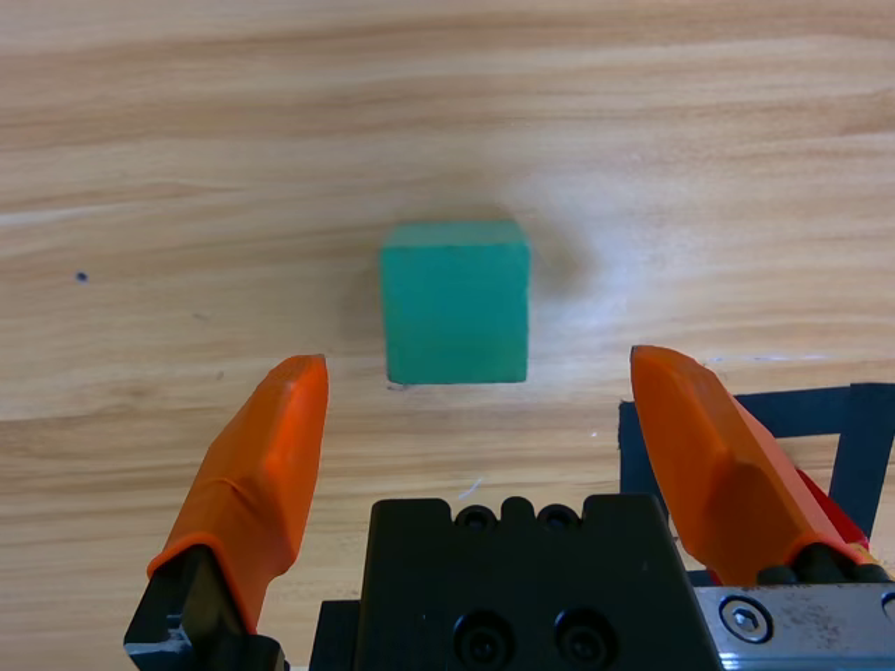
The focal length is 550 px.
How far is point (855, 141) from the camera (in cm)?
16.9
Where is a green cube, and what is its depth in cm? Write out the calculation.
Position in the image: (456, 299)
Opposite edges: (382, 303), (527, 303)
Span in the image = 527 - 382 = 145 px
Physical span ≈ 4.0 cm
Depth = focal length × physical span / span in the image = 550 × 4.0 / 145 = 15.2 cm
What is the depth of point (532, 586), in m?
0.069
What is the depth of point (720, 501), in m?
0.099
